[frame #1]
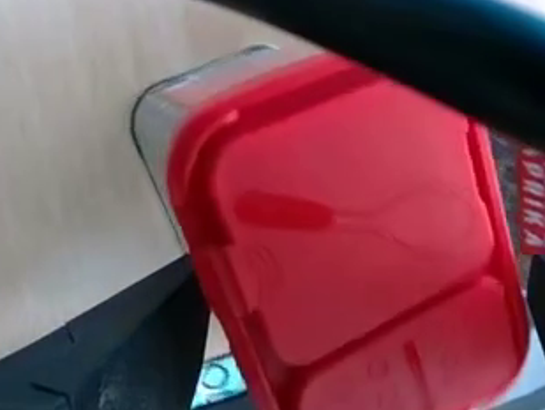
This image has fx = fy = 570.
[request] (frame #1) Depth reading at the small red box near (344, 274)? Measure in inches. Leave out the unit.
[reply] 3.5
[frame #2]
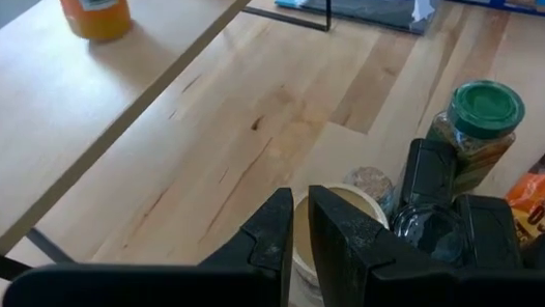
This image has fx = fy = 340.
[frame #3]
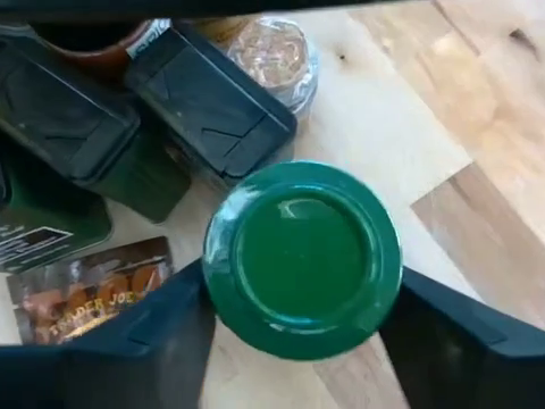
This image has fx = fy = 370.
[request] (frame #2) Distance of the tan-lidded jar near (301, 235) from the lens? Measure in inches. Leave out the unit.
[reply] 7.6
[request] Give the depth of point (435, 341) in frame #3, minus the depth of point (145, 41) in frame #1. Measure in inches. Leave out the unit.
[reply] -2.9
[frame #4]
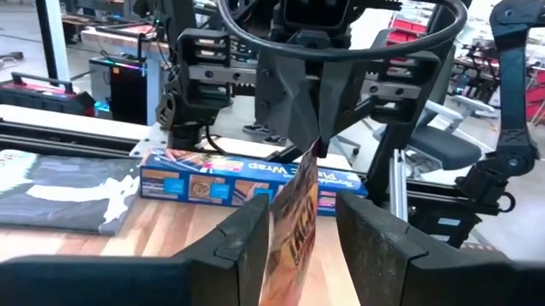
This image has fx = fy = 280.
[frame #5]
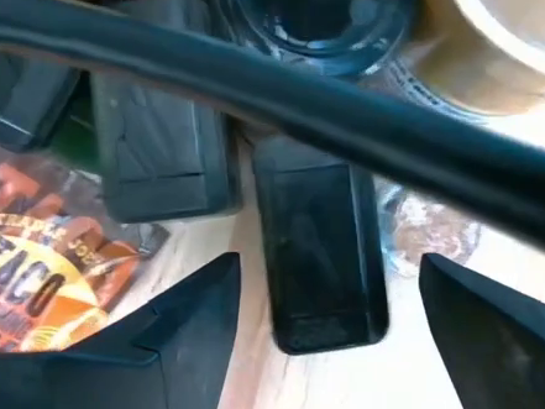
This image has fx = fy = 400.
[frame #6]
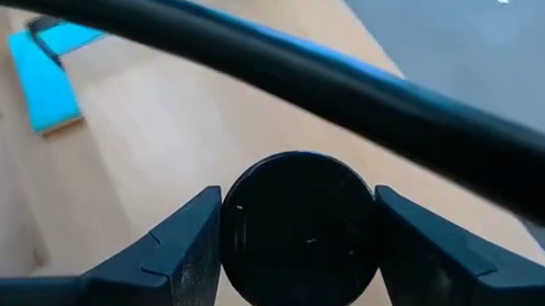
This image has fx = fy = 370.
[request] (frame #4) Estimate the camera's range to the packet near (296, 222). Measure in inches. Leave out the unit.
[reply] 4.8
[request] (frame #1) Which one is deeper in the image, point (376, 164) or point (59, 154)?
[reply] point (59, 154)
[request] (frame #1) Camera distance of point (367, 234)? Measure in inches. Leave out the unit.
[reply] 3.5
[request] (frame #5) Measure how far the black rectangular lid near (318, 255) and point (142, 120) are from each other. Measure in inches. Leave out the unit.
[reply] 2.2
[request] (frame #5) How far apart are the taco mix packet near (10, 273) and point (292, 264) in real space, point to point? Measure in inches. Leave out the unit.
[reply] 5.2
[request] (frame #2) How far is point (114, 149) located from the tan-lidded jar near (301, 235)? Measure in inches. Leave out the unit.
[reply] 11.4
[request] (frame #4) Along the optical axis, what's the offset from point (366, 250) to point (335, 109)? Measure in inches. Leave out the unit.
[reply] 3.2
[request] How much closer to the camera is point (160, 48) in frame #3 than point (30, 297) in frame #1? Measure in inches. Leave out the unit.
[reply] 1.2
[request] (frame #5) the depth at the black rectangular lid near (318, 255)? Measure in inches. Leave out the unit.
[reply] 4.0
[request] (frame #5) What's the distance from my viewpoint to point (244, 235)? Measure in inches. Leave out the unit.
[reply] 7.2
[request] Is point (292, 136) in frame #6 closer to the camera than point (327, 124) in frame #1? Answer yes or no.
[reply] no
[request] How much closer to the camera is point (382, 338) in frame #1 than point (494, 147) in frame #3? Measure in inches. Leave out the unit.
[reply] 4.3
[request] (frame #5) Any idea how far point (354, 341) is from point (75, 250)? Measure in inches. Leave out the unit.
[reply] 5.1
